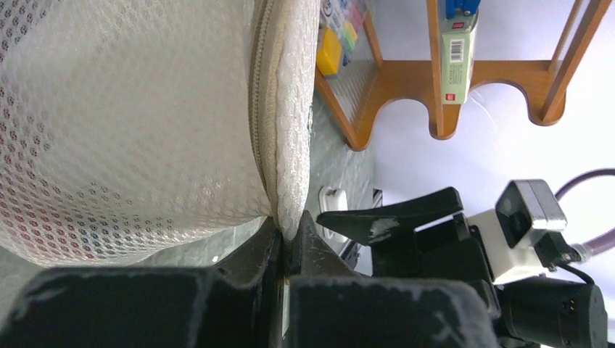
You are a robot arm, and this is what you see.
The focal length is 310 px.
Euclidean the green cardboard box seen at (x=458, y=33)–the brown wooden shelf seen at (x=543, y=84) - 190 mm
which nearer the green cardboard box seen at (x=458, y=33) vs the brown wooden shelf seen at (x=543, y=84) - The green cardboard box
